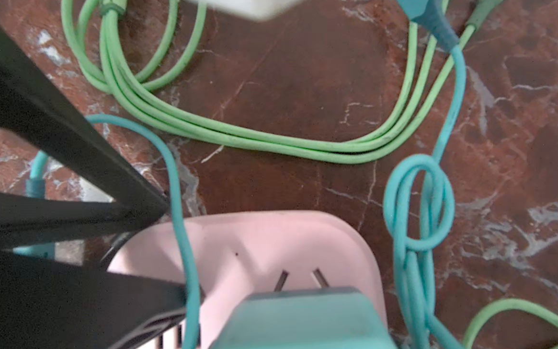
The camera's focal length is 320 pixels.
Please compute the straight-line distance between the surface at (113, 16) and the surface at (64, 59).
3.3 centimeters.
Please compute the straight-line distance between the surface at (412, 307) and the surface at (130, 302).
8.2 centimeters.
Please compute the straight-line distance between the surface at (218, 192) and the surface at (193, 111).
3.6 centimeters.
